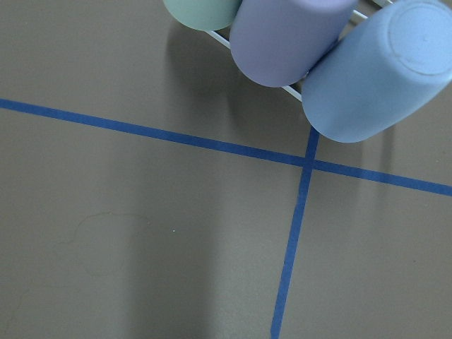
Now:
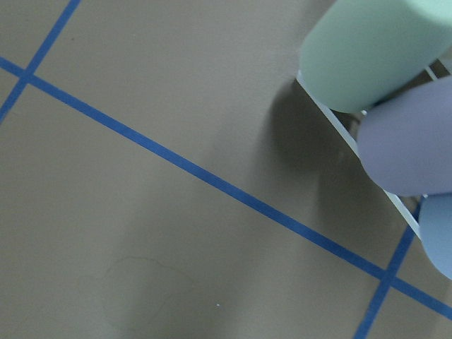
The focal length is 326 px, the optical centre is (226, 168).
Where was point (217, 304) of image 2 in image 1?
[174, 230]
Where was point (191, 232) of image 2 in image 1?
[132, 179]
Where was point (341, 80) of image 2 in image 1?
[192, 0]
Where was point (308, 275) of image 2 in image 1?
[241, 182]
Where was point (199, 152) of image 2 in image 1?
[117, 109]
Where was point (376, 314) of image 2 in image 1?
[307, 196]
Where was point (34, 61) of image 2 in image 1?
out of view
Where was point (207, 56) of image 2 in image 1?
[95, 20]
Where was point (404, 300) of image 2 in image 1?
[327, 177]
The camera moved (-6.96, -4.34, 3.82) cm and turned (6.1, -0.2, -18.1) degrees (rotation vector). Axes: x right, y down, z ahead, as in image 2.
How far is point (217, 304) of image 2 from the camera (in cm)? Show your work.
Match in image 1: (174, 230)
Lens distortion: small
With the camera's turn undone = (174, 230) rotated by (-6.1, 0.2, 18.1) degrees = (151, 246)
Disparity in x = 151 − 217 = -66 px
Pixels from centre = 151 − 226 = -75 px
Depth = (focal length × move right − pixels from centre × move ahead) ÷ disparity = (326 × (-6.96) − (-75) × 3.82) ÷ (-66) = (-2268.96 − (-286.5)) ÷ (-66) = -1982.46 ÷ (-66) = 30.0 cm
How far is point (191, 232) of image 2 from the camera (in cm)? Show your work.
Match in image 1: (132, 179)
Lens distortion: small
With the camera's turn undone = (132, 179) rotated by (-6.1, 0.2, 18.1) degrees = (129, 184)
Disparity in x = 129 − 191 = -62 px
Pixels from centre = 129 − 226 = -97 px
Depth = (focal length × move right − pixels from centre × move ahead) ÷ disparity = (326 × (-6.96) − (-97) × 3.82) ÷ (-62) = (-2268.96 − (-370.54)) ÷ (-62) = -1898.42 ÷ (-62) = 30.6 cm
